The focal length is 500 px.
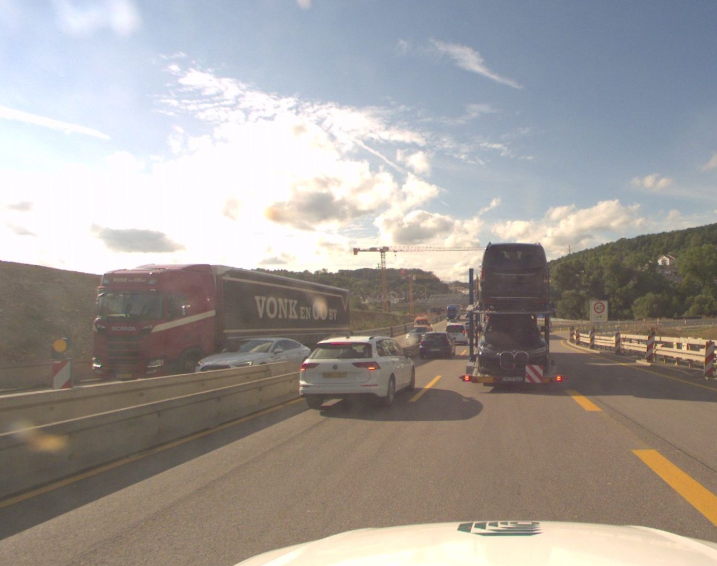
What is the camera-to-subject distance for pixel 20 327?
25.2 metres

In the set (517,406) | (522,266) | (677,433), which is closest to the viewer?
(677,433)

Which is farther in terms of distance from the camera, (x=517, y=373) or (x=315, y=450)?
(x=517, y=373)

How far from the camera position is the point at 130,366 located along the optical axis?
18.7m

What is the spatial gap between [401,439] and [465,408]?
2.90m

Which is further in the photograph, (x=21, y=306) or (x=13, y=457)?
(x=21, y=306)

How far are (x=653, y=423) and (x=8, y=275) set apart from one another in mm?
31080

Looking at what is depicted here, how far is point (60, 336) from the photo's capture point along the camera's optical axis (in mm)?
26160

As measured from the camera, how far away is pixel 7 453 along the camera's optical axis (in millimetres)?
5753

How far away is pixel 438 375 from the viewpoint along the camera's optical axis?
17156mm

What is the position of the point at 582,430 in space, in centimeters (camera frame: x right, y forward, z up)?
(332, 682, -217)

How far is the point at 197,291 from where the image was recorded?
1923 centimetres

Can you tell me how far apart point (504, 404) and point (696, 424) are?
3.92m

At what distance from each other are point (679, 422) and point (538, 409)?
263 centimetres

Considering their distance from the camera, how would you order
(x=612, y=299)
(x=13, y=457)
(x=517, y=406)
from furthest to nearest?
(x=612, y=299) → (x=517, y=406) → (x=13, y=457)

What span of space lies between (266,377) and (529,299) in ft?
21.9

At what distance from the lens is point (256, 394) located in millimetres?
10560

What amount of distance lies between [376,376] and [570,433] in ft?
12.9

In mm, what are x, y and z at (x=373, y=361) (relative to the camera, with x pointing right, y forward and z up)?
(350, 9644, -1454)

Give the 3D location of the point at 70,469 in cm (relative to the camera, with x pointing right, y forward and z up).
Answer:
(-299, 630, -203)

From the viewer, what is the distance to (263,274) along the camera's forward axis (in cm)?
2315

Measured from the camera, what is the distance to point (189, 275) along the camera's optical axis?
750 inches

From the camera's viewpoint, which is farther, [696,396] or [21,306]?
[21,306]
